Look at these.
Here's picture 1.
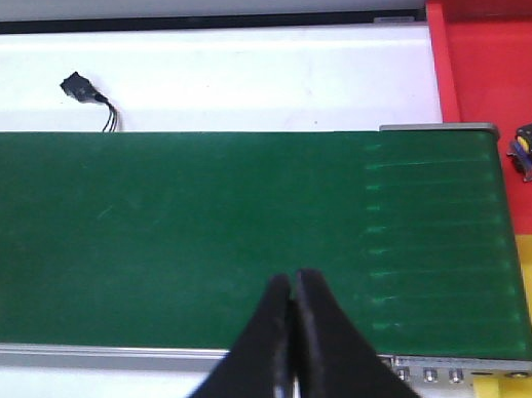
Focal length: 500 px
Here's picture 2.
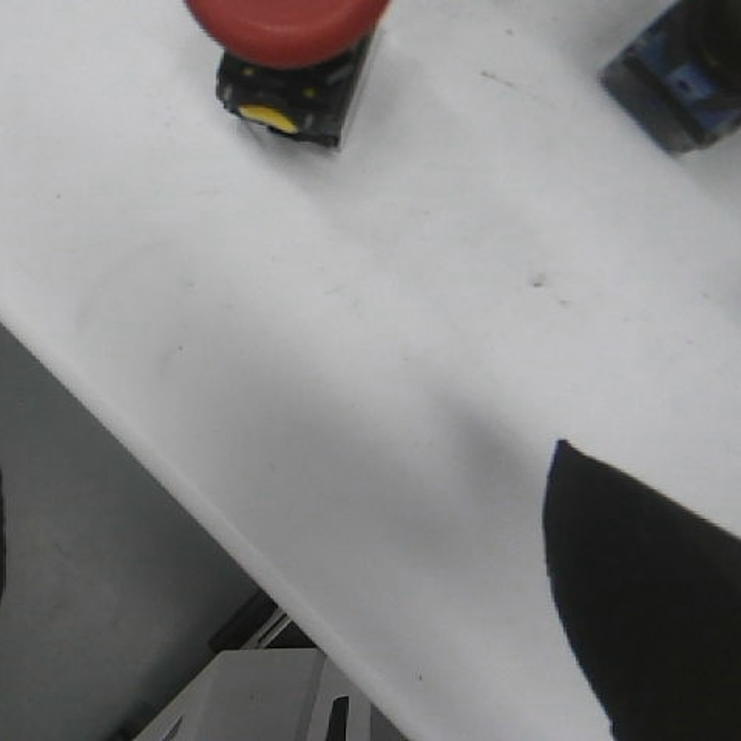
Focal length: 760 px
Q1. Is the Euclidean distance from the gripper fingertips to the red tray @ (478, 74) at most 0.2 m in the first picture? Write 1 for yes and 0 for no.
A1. 0

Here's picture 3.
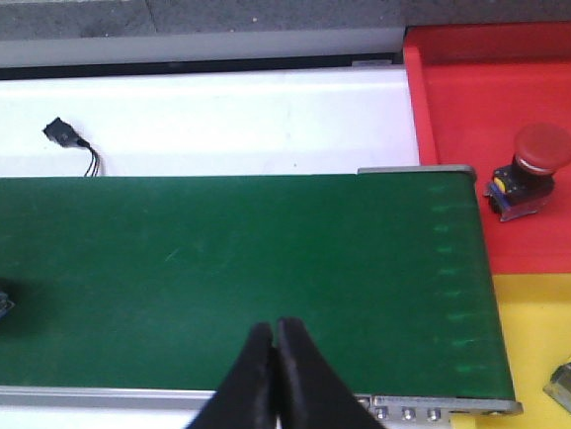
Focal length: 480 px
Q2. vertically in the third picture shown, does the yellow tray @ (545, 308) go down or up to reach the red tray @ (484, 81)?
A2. up

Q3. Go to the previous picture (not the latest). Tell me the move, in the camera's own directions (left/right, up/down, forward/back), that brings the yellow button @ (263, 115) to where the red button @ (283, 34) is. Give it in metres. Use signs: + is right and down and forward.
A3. [+0.004, -0.001, -0.040]

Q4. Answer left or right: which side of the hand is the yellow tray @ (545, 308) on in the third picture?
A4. right

